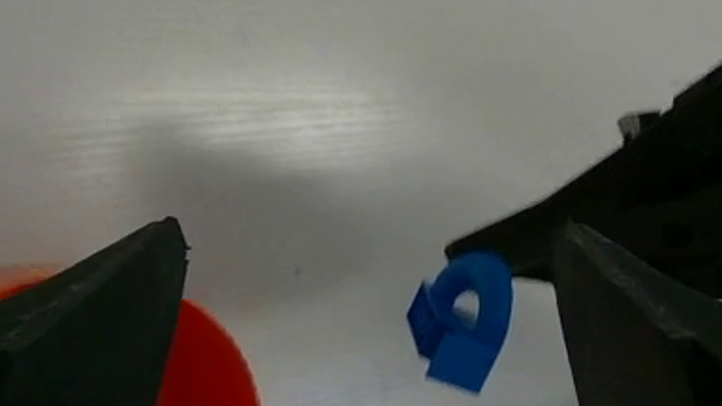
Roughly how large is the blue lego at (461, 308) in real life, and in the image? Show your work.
True size ≈ 4.5 cm
Opposite edges: (438, 381), (480, 254)
Size in pixels = √((480 - 438)² + (381 - 254)²) = 134 px
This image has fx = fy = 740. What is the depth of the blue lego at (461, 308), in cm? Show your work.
Distance = focal length × true size / size in pixels = 740 × 4.5 / 134 = 24.9 cm
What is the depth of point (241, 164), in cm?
39.7
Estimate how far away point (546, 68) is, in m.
0.538
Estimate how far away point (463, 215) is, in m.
0.484
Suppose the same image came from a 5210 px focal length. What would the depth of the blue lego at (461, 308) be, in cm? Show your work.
Distance = focal length × true size / size in pixels = 5210 × 4.5 / 134 = 175.0 cm
